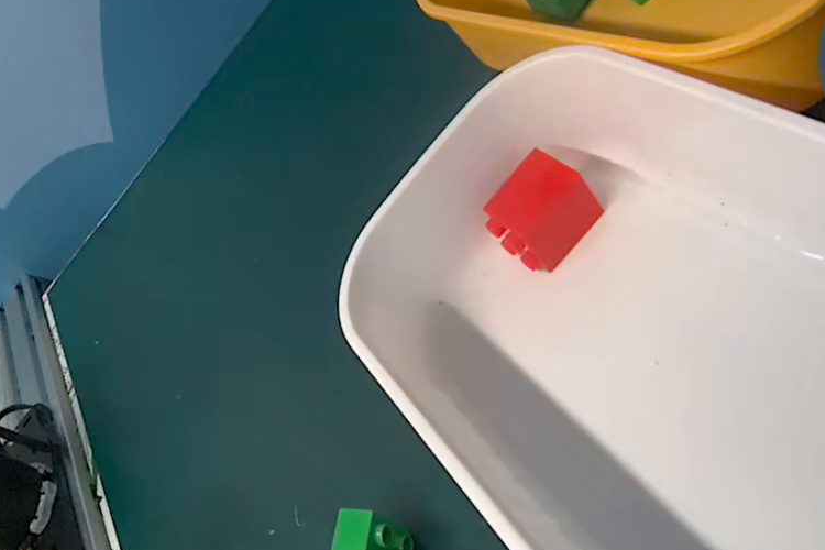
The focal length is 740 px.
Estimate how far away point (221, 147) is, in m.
0.651
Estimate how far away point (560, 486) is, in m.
0.303
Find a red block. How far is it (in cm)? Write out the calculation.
Position in the image: (540, 211)
Endpoints: (507, 180), (577, 242)
Span in the image = sqrt((577 - 507)**2 + (242 - 180)**2) = 94 px
True span ~ 4.3 cm
Distance = focal length * true span / span in the image = 740 * 4.3 / 94 = 33.9 cm
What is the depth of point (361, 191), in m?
0.492
